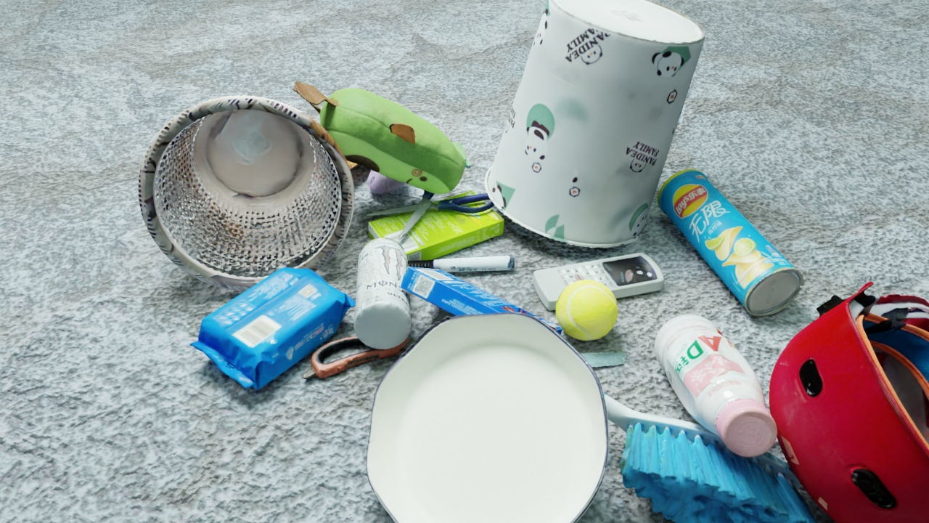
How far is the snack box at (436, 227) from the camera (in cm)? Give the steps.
Edge pixels: (371, 237), (501, 216)
True span parallel to the image plane ≈ 17.0 cm
Span in pixels = √((501 − 371)² + (237 − 216)²) = 132 px
Focal length ≈ 670 px
Distance = focal length × true span / span in pixels = 670 × 17.0 / 132 = 86.3 cm
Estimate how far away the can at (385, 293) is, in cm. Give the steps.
Edge pixels: (382, 238), (382, 349)
True span parallel to the image plane ≈ 12.1 cm
Span in pixels = 349 − 238 = 111 px
Distance = focal length × true span / span in pixels = 670 × 12.1 / 111 = 73.0 cm
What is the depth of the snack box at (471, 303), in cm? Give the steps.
Edge pixels: (421, 267), (560, 333)
True span parallel to the image plane ≈ 16.0 cm
Span in pixels = √((560 − 421)² + (333 − 267)²) = 154 px
Distance = focal length × true span / span in pixels = 670 × 16.0 / 154 = 69.6 cm
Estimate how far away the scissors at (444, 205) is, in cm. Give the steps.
Edge pixels: (367, 215), (493, 205)
True span parallel to the image plane ≈ 16.5 cm
Span in pixels = √((493 − 367)² + (215 − 205)²) = 126 px
Distance = focal length × true span / span in pixels = 670 × 16.5 / 126 = 87.7 cm
